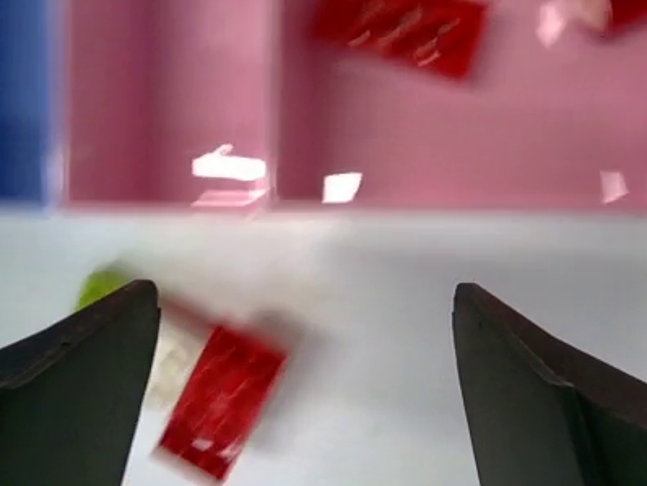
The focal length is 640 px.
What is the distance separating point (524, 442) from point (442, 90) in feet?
0.626

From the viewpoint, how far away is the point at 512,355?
0.103 m

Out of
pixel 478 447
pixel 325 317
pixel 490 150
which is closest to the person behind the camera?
pixel 478 447

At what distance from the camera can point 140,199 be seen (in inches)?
10.88

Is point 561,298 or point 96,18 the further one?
point 561,298

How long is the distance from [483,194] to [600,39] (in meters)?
0.077

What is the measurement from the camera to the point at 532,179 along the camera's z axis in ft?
0.854

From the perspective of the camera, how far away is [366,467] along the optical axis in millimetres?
285

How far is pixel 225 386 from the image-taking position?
25.1 cm

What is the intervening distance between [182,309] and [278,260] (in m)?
0.050

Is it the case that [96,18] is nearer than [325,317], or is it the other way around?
[96,18]

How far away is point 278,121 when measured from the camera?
0.220 meters

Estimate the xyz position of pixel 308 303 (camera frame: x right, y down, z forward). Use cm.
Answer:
(-0.7, 2.6, 28.3)

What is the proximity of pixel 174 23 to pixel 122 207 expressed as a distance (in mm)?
84

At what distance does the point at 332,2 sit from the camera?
0.253 metres

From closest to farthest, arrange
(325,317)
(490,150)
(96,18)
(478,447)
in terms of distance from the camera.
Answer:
1. (478,447)
2. (96,18)
3. (490,150)
4. (325,317)

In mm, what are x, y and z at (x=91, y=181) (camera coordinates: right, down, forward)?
(-87, -23, 238)

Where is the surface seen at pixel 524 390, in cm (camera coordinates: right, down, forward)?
(3.0, 2.2, 9.7)

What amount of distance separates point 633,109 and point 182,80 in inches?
7.43

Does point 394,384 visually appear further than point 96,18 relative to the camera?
Yes

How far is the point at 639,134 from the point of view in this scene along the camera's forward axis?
0.253 m

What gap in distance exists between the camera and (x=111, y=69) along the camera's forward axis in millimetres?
251

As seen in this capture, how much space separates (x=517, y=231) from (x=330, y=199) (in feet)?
0.261
